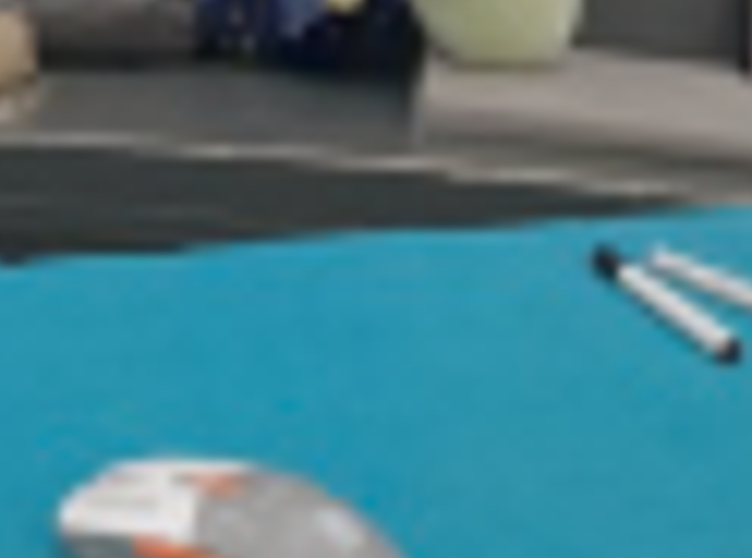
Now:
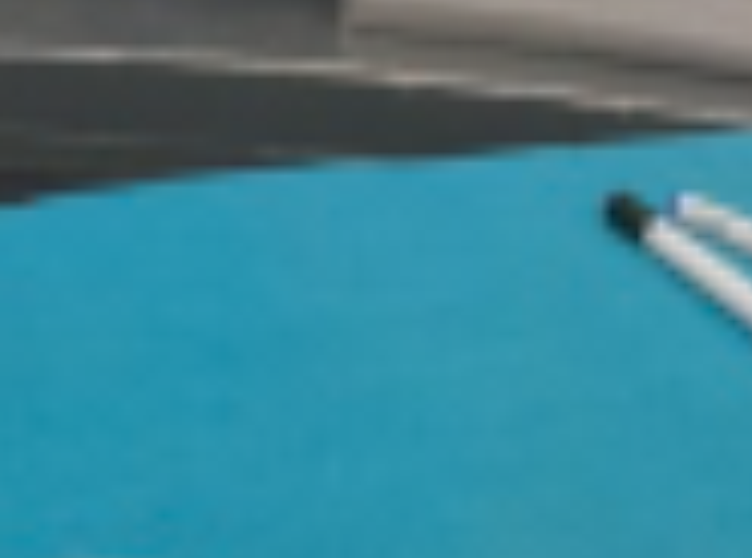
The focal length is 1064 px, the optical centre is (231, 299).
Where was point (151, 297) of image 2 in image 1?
[267, 310]
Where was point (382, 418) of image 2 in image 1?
[416, 378]
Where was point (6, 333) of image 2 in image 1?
[171, 327]
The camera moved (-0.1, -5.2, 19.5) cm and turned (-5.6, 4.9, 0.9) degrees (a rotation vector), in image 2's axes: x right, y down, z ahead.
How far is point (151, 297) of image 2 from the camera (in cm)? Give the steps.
Match in image 1: (267, 310)
Lens distortion: small
With the camera's turn undone = (267, 310) rotated by (5.6, -4.9, -0.9) degrees = (175, 206)
Disparity in y = 206 - 297 = -91 px
Pixels from centre = 206 - 299 = -93 px
Depth = (focal length * move down - pixels from centre * move ahead) / disparity = (1064 * (-5.2) - (-93) * 19.5) / (-91) = (-5532.8 - (-1813.5)) / (-91) = -3719.3 / (-91) = 40.9 cm
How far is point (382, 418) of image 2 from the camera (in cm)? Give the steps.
Match in image 1: (416, 378)
Lens distortion: small
With the camera's turn undone = (416, 378) rotated by (5.6, -4.9, -0.9) degrees = (323, 271)
Disparity in y = 271 - 418 = -147 px
Pixels from centre = 271 - 299 = -28 px
Depth = (focal length * move down - pixels from centre * move ahead) / disparity = (1064 * (-5.2) - (-28) * 19.5) / (-147) = (-5532.8 - (-546)) / (-147) = -4986.8 / (-147) = 33.9 cm
